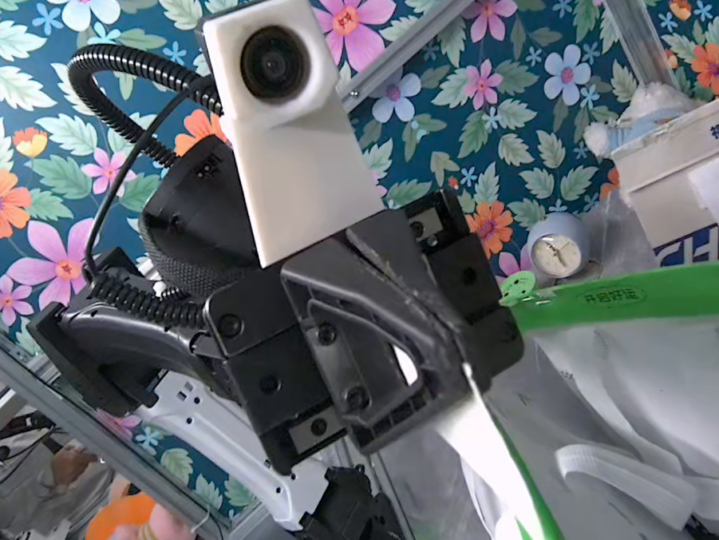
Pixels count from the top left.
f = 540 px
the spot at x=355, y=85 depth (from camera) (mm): 794
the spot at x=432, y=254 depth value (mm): 199
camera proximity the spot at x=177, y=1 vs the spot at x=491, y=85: spot at x=177, y=1
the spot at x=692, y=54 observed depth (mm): 779
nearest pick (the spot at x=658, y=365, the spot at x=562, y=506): spot at x=562, y=506
